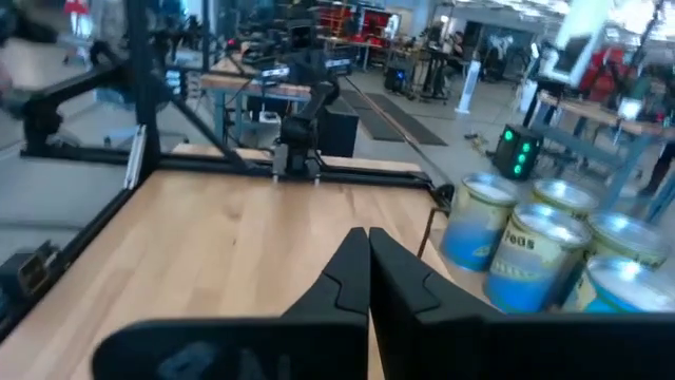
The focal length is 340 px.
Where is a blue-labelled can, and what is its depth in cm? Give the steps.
Location: (486, 198)
Edge pixels: (458, 264), (495, 176)
Apparent size = √((495 - 458)² + (264 - 176)²) = 95 px
Actual size ≈ 11.1 cm
Depth = focal length × actual size / apparent size = 340 × 11.1 / 95 = 39.7 cm
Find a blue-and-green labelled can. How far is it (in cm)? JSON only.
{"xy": [556, 193], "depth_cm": 39.2}
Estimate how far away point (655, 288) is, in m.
0.25
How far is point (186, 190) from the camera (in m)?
0.78
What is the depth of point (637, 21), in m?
3.17
